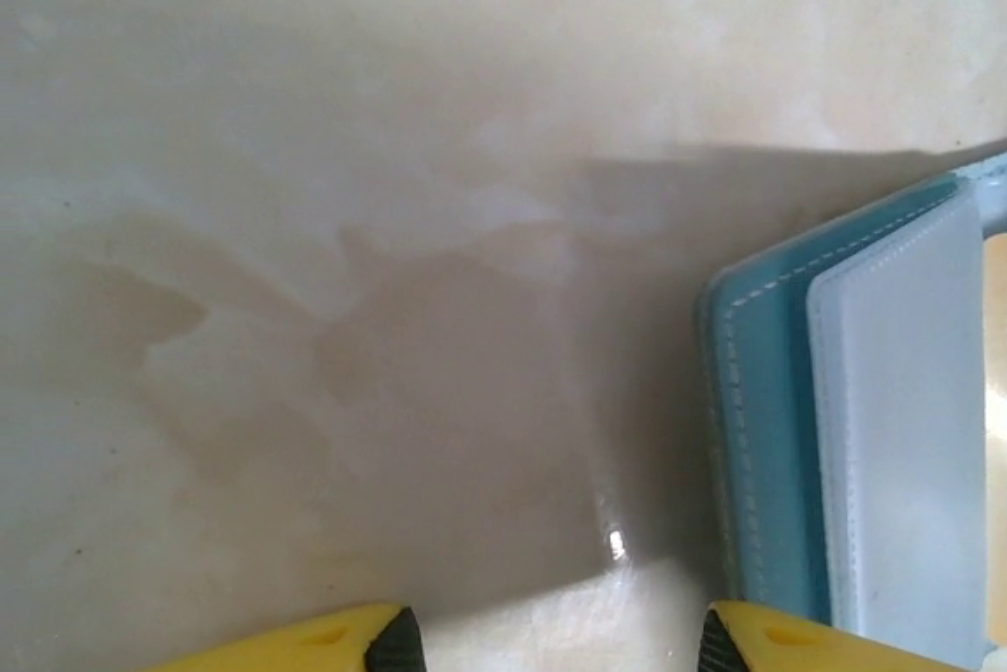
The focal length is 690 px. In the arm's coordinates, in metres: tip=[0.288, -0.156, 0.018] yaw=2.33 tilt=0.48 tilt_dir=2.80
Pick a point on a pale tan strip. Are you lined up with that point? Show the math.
Pale tan strip: pixel (1000, 246)
Going straight down, the gripper lands at: (536, 607)
Error right in the image ≈ 0.077 m
Error up in the image ≈ 0.049 m
Image right, in the arm's axes = (cos(yaw), sin(yaw)) = (cos(2.33), sin(2.33)) = (-0.688, 0.725)
Image up, in the arm's axes = (-sin(yaw), cos(yaw)) = (-0.725, -0.688)
Move = error right * image right + error up * image up = 0.077 * (-0.688, 0.725) + 0.049 * (-0.725, -0.688) = (-0.089, 0.022) m
Target = tip + move = (0.288, -0.156) + (-0.089, 0.022) = (0.199, -0.134) m
Length of the move = sqrt((-0.089)^2 + 0.022^2) = 0.092 m
Lined up (within 0.02 m)? 0.092 >= 0.02, so no
